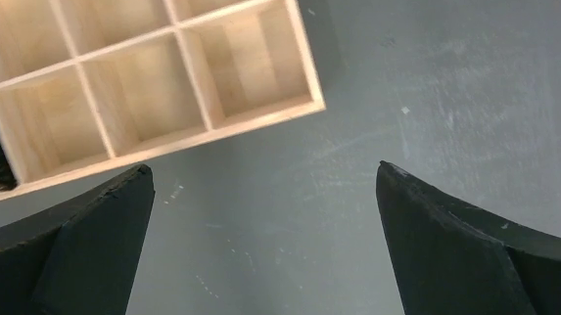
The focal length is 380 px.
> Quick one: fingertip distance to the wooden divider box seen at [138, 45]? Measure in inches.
6.6 inches
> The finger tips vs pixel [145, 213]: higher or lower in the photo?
higher
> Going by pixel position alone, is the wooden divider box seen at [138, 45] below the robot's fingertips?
no
